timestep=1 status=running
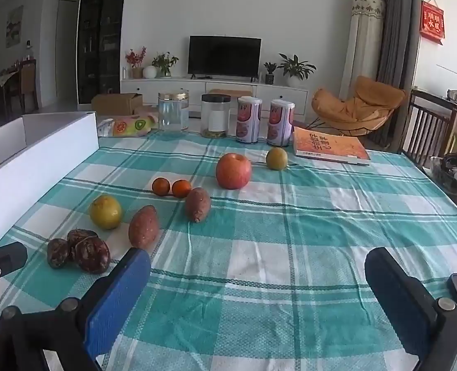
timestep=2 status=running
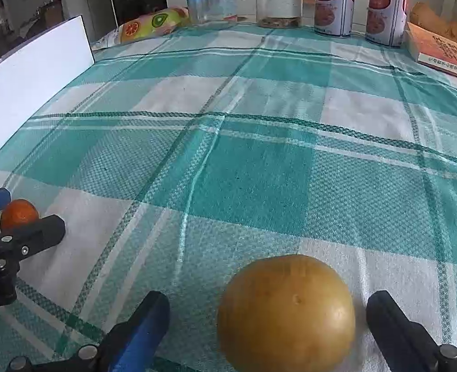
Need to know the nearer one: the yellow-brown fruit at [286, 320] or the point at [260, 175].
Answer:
yellow-brown fruit at [286, 320]
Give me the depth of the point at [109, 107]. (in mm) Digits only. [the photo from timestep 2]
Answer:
269
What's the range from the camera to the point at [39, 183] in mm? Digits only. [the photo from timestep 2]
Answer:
199
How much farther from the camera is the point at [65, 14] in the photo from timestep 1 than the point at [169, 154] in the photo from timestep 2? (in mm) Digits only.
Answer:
2932
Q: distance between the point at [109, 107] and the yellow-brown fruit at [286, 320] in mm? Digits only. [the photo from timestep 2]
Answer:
275
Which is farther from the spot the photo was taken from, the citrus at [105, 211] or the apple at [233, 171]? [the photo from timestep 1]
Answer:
apple
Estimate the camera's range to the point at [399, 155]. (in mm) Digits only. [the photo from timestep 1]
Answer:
694
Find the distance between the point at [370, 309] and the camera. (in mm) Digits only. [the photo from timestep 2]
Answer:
92
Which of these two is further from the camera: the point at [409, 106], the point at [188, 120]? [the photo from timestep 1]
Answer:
point at [409, 106]
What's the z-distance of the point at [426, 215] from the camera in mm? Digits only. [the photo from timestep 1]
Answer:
395
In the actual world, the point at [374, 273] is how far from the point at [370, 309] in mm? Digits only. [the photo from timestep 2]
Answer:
24
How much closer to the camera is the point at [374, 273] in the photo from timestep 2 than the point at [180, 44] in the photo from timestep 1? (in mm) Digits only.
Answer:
2666
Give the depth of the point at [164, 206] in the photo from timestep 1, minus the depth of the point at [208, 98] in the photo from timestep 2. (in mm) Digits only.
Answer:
164
